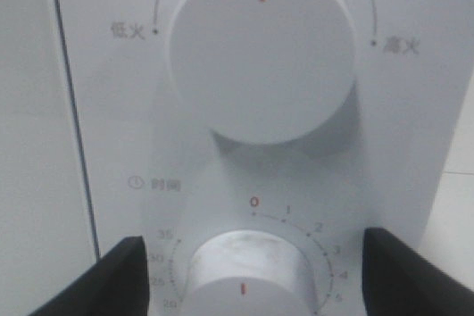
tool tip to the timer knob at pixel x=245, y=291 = 9 mm
